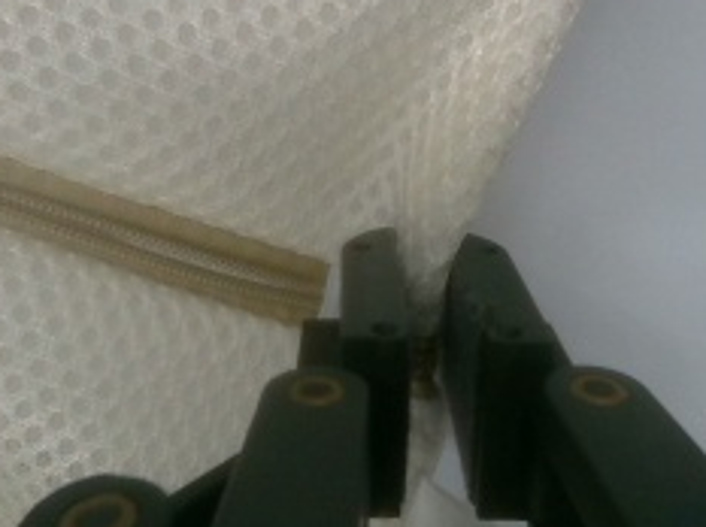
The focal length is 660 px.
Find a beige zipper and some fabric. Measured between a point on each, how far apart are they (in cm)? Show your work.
Beige zipper: at (189, 255), depth ≈ 12.0 cm
Fabric: at (246, 49), depth ≈ 11.3 cm
Gap across the image ≈ 3.7 cm
Depth gap = 12.0 - 11.3 = 0.7 cm
Distance = √(gap across the image² + depth gap²) = √(3.7² + 0.7²) = 3.8 cm
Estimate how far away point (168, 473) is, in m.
0.129
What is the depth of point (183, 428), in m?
0.129
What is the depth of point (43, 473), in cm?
13.1
